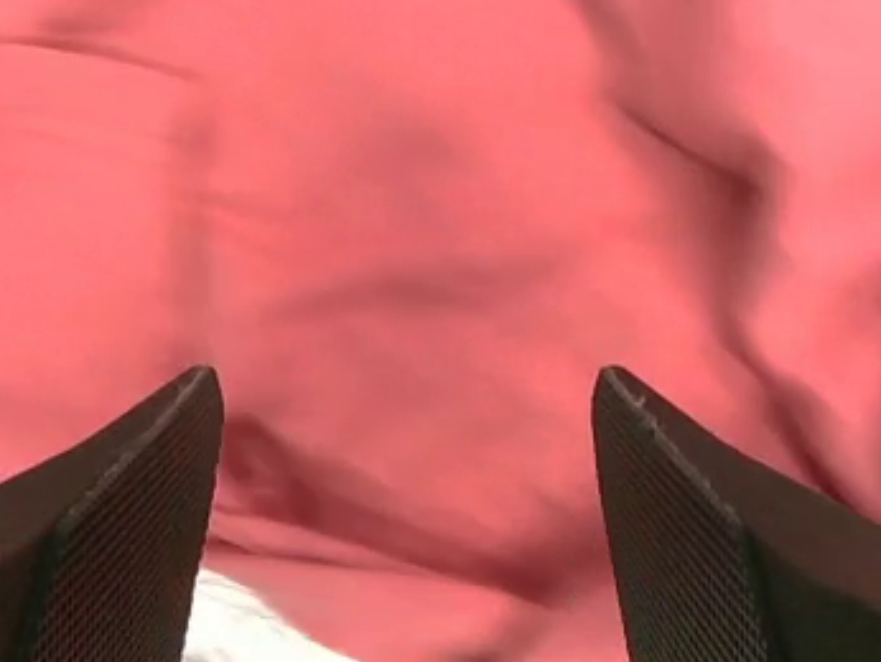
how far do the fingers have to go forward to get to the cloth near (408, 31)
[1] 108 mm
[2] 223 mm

[1]

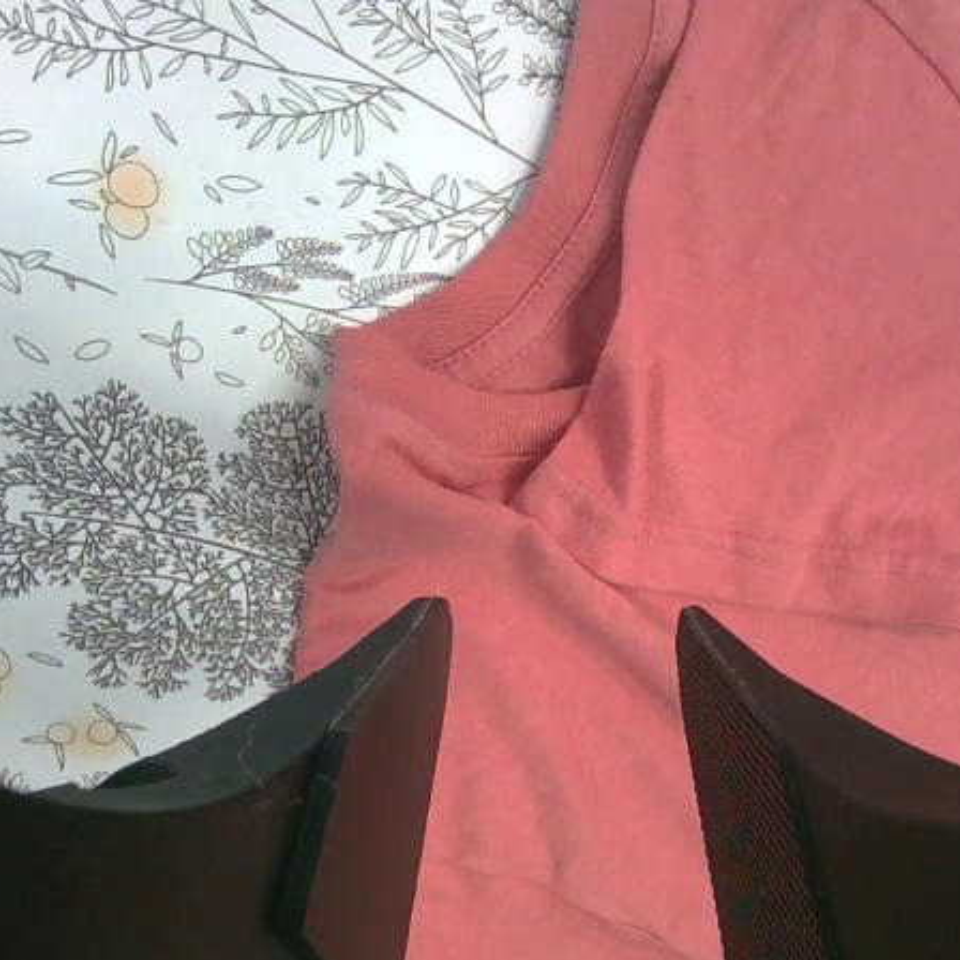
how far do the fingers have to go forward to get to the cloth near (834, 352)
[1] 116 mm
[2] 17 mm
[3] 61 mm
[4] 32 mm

[1]

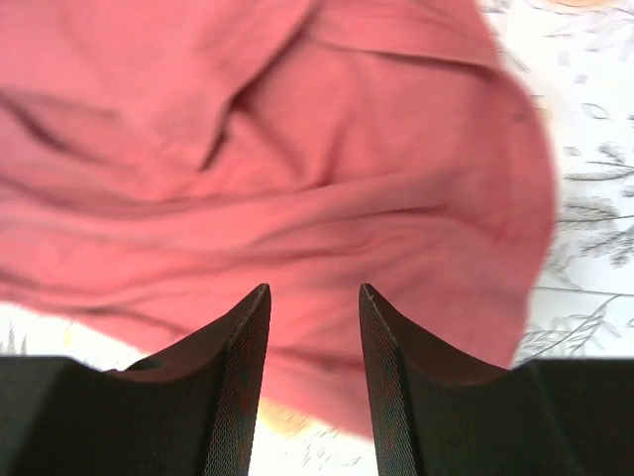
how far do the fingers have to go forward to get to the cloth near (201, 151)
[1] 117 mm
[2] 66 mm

[1]

